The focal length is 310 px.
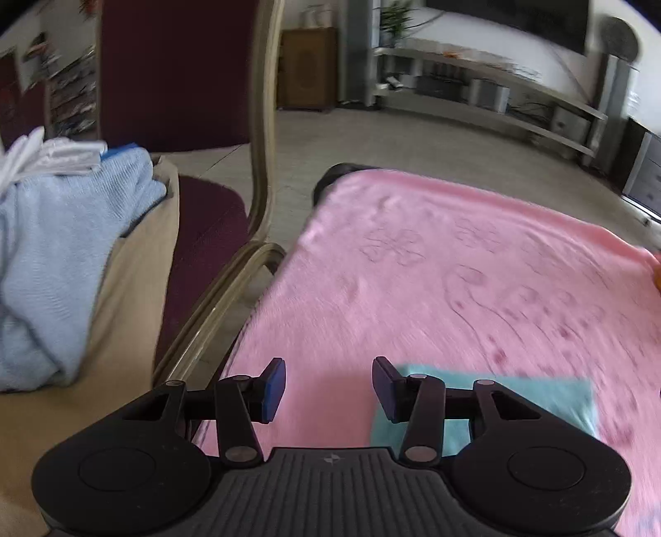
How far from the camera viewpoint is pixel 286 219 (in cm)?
102.7

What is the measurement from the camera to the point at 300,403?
215mm

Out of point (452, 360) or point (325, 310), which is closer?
point (452, 360)

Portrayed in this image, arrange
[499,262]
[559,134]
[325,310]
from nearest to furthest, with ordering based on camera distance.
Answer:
[325,310] < [499,262] < [559,134]

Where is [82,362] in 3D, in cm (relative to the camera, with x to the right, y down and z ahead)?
(-16.7, 4.7, 14.9)

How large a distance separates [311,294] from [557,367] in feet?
0.816

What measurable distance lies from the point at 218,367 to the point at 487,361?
22.9cm

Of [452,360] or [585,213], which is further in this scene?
[585,213]

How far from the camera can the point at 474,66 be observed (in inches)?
56.49

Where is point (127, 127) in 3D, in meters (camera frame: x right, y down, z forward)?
(-0.322, -0.257, 0.348)

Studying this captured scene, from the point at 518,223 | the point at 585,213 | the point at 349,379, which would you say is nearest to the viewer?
the point at 349,379

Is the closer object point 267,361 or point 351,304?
point 267,361

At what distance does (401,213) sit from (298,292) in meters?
0.180

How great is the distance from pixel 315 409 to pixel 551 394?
0.197 m

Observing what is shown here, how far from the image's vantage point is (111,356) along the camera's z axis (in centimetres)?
15.6

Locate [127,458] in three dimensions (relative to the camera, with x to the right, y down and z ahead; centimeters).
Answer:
(-4.7, 3.8, 5.0)

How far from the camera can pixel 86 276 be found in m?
0.165

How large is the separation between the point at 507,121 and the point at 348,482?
7.390 ft

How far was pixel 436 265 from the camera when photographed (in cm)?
31.4

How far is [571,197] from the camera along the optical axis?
4.161ft

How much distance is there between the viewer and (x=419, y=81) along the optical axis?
170.4 centimetres

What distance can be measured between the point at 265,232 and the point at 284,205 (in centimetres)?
77.5

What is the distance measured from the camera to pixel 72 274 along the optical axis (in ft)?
0.512
